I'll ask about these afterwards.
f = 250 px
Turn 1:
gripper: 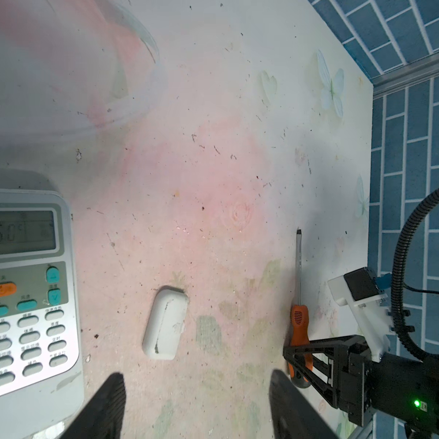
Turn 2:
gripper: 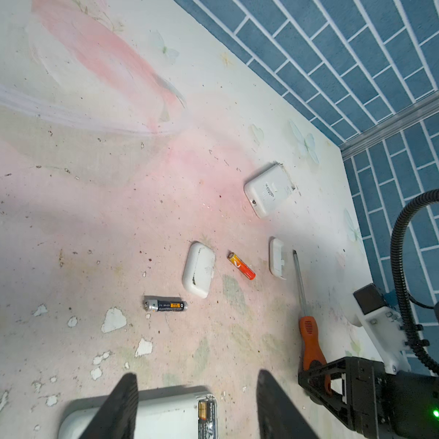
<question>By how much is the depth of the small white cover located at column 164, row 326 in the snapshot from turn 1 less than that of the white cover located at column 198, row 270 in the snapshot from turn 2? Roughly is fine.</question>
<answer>54 mm.</answer>
